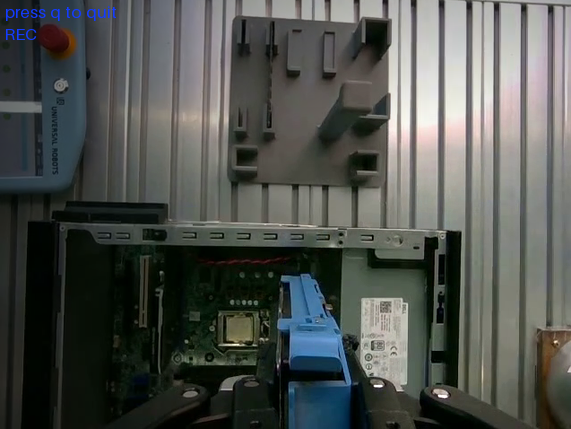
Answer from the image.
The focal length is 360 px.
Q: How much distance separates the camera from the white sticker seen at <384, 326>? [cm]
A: The range from the camera to the white sticker seen at <384, 326> is 31.3 cm.
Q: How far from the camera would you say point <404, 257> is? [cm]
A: The distance from the camera to point <404, 257> is 30.3 cm.
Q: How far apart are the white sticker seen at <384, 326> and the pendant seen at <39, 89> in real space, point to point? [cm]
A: The estimated distance from the pendant seen at <39, 89> to the white sticker seen at <384, 326> is 46.2 cm.
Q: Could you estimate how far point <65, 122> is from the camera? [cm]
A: In this image, the depth of point <65, 122> is roughly 41.1 cm.
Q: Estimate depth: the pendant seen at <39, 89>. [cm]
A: Measured from the camera, the pendant seen at <39, 89> is 41.5 cm away.
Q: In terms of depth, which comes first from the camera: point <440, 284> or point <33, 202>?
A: Of point <33, 202> and point <440, 284>, the one nearer the lens is point <440, 284>.
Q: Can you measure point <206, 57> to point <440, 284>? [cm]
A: The straight-line distance between point <206, 57> and point <440, 284> is 38.8 cm.
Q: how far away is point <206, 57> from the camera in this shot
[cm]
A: From the lens, point <206, 57> is about 46.3 cm away.
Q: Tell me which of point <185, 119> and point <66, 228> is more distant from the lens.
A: Of point <185, 119> and point <66, 228>, the more remote from the camera is point <185, 119>.
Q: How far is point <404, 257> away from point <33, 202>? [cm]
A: The distance separating point <404, 257> and point <33, 202> is roughly 44.7 cm.
